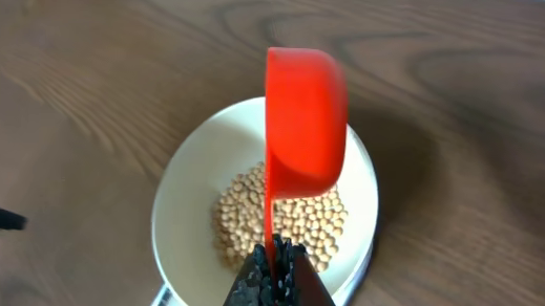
I need the actual distance from the surface at (3, 6) to the surface at (515, 38), not the on-screen one. [centimetres]

91.0

I need the actual distance from the surface at (219, 67) to the surface at (4, 18), not the on-screen one. [centimetres]

59.6

I need the actual distance from the surface at (107, 129) to the beans located at (248, 218), not the on-screen one. [centimetres]

29.6

I need the actual distance from the surface at (373, 156) to the surface at (175, 202), not the on-screen one. [centimetres]

18.6

What's the depth of the beans located at (248, 218) in this frame, in centimetres?

29.4

